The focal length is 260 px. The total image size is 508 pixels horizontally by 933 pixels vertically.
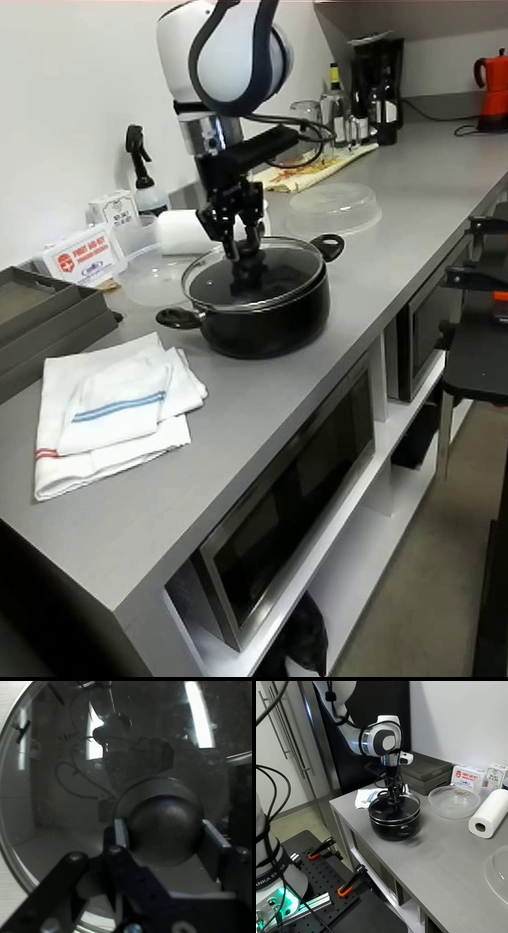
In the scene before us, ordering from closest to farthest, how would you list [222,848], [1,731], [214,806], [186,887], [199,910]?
[199,910] < [222,848] < [1,731] < [214,806] < [186,887]

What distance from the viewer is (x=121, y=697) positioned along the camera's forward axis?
0.178 m

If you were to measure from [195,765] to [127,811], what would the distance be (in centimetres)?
6.8

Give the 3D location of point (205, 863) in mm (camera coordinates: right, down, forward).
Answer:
(48, 34, 159)

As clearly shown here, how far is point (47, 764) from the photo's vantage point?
0.187m

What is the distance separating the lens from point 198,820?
0.151 m

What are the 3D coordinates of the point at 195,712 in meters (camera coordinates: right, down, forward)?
(0.048, -0.065, 0.180)

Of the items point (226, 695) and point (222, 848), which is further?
point (226, 695)

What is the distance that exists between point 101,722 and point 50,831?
93mm

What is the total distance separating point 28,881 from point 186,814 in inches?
5.72

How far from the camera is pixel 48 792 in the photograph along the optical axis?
193mm

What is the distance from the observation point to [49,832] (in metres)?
0.202

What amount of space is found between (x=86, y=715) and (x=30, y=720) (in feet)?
0.131

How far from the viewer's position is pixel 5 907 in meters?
0.370

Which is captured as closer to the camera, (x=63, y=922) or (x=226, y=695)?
(x=63, y=922)

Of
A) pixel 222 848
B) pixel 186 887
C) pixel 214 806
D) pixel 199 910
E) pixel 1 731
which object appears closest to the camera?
pixel 199 910

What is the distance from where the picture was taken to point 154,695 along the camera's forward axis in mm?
178

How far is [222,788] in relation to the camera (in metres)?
0.194

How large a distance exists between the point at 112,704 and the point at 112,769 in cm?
4.5

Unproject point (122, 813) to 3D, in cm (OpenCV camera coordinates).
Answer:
(-0.2, 0.4, 15.7)

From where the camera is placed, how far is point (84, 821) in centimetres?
20.0

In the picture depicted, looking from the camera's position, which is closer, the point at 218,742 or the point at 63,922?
the point at 63,922

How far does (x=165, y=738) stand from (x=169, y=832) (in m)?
0.072
